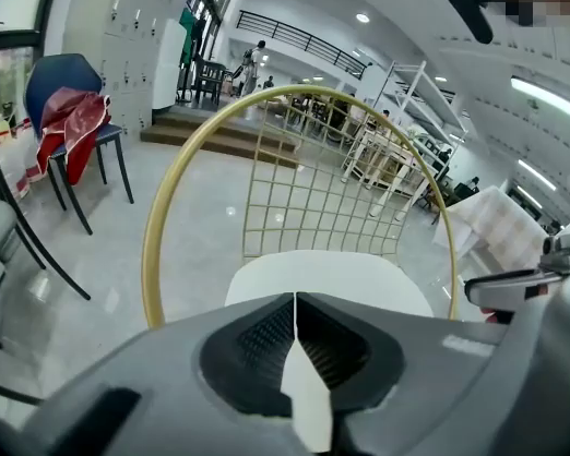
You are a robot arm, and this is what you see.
Query: Need to know if pixel (222, 188) is further from the camera than pixel (384, 279). Write 1 for yes and 0 for no.
Result: 1
Query: is the camera less than 4m away from pixel (416, 230)
Write 1 for yes and 0 for no.
Result: 1
Query: depth from camera for pixel (418, 203)
Give it in m.
Result: 3.02m
Query: Which is the more faraway one, pixel (186, 114) or pixel (185, 91)?
Result: pixel (185, 91)
